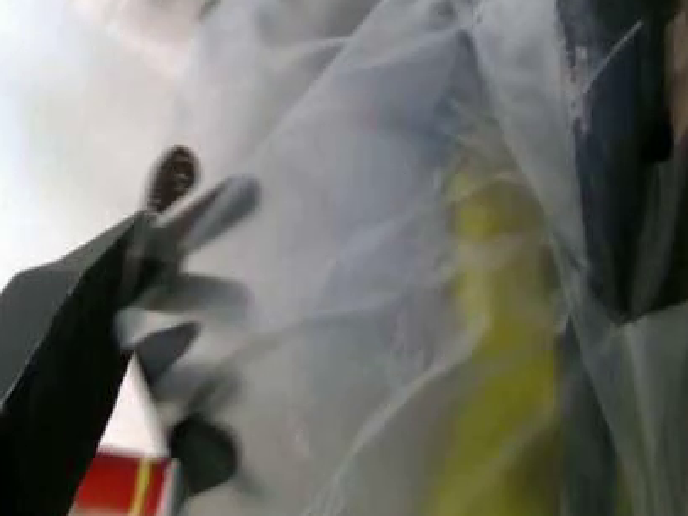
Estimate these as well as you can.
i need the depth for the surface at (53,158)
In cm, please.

50.9 cm.

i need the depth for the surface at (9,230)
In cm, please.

56.5 cm.

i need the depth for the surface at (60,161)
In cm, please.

51.2 cm.

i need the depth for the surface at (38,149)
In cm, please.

50.0 cm.

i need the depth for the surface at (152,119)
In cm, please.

49.0 cm.

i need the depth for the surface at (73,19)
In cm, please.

42.1 cm.

